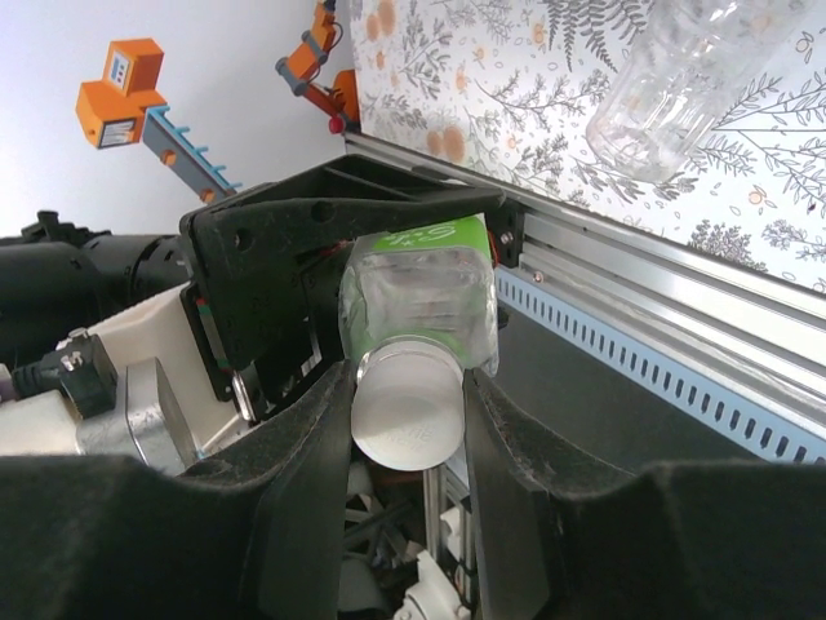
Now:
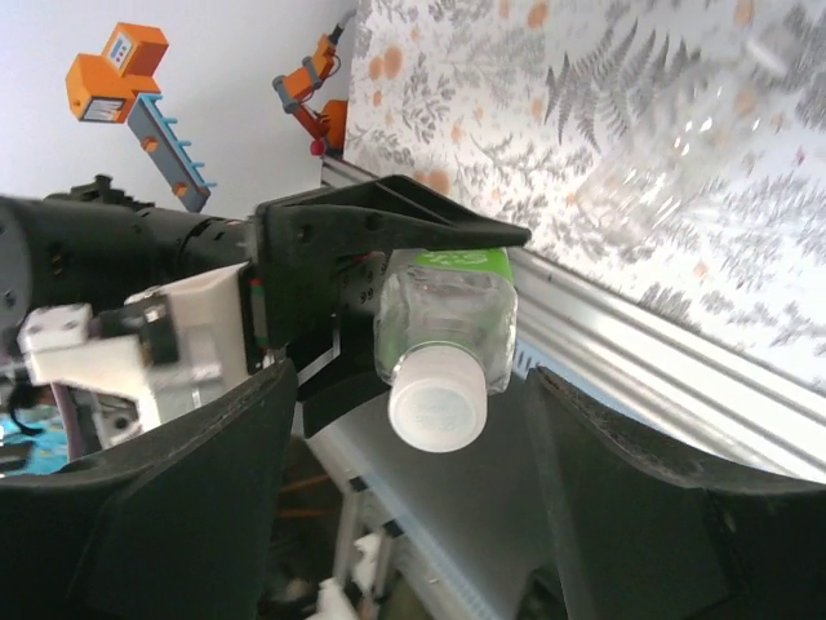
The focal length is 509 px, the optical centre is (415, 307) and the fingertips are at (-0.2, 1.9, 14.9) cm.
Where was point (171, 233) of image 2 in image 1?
[119, 261]
